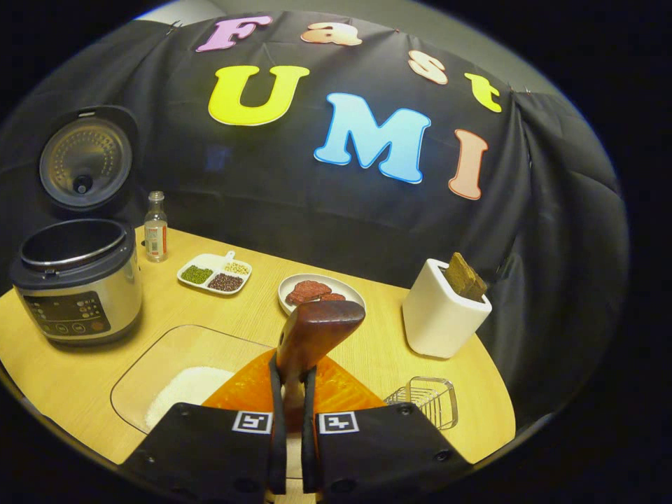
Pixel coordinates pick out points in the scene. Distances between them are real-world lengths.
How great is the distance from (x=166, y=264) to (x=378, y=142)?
0.772m

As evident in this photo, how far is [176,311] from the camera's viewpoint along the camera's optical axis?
0.326 metres

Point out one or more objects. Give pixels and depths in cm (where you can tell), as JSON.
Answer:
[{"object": "wooden spoon", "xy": [314, 334], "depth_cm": 8.1}, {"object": "wooden table", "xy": [54, 368]}, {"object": "small wire basket", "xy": [425, 401]}, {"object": "small bottle", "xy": [155, 227], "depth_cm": 40.7}, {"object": "rice cooker", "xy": [79, 283]}, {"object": "white chopstick holder", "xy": [442, 315], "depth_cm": 36.6}]

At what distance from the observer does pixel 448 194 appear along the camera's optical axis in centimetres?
77.1

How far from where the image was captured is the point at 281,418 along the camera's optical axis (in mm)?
60

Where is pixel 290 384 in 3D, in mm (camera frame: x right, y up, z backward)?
(-20, -76, -94)

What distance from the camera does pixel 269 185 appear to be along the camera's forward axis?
686mm

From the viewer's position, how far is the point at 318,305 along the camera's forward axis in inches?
3.39

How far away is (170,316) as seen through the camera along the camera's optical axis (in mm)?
307

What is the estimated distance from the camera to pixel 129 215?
2.000ft

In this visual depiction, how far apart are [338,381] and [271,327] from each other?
0.323 m

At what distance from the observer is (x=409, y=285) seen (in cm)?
89.9

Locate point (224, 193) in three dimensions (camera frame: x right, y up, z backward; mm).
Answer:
(-368, 229, -669)

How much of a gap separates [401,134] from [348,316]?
0.801 meters

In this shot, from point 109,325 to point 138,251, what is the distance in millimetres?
407

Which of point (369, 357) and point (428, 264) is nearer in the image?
point (369, 357)

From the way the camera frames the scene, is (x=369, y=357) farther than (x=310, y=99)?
No

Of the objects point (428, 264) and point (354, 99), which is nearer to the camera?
point (428, 264)
